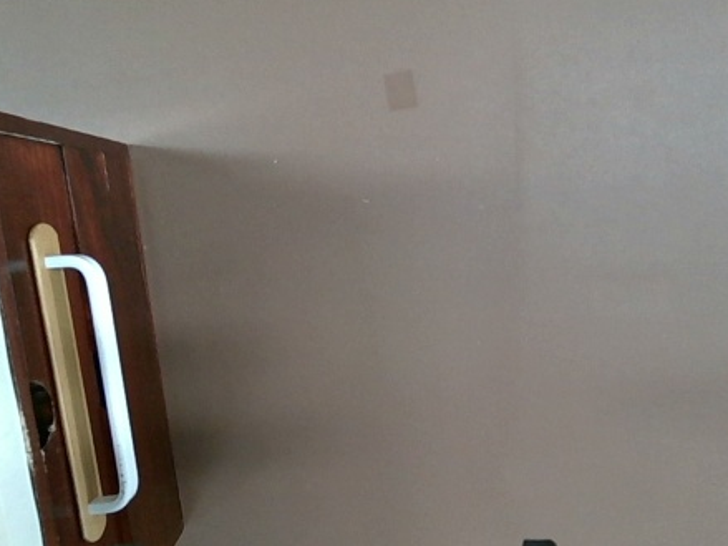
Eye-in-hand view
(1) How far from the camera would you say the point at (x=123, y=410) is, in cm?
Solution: Close to 41.2 cm.
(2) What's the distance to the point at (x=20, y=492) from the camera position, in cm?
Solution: Close to 34.9 cm.
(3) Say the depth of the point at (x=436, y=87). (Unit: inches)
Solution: About 21.0 in from the camera.
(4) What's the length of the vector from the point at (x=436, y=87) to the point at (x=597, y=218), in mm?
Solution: They're about 172 mm apart.
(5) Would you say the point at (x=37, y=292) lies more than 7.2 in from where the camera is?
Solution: Yep
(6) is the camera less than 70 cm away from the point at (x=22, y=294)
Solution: Yep
